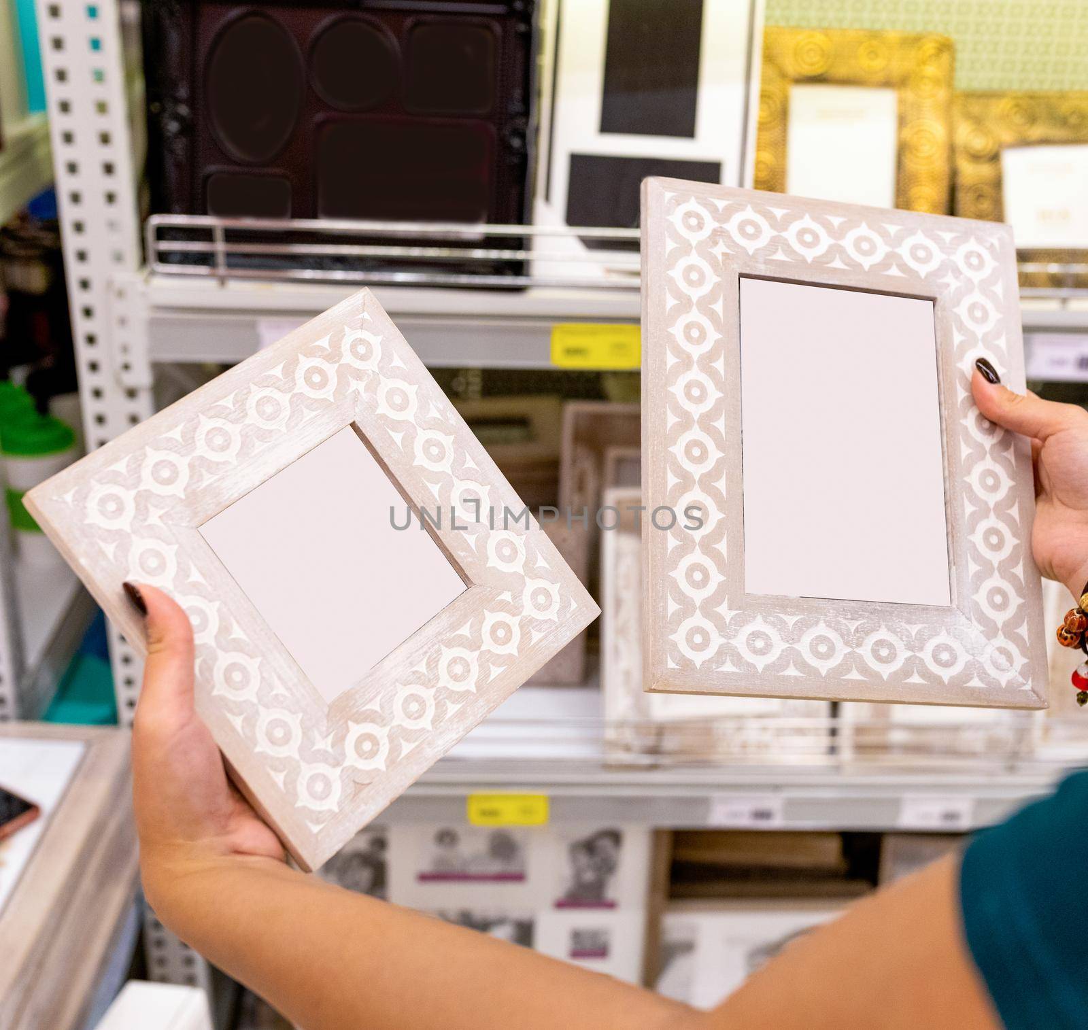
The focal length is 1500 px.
Along the camera's viewing axis, the spot at pixel [474, 249] is 36.7 inches out.
The Euclidean distance from the blank white insert in frame located at [841, 444] to the square wooden picture frame located at [235, 638] measures 12.3 inches.
The spot at pixel [262, 87] is more remote from the camera than the square wooden picture frame located at [235, 638] by 7.6 inches.
The blank white insert in frame located at [841, 444] is at a depth of 29.7 inches.
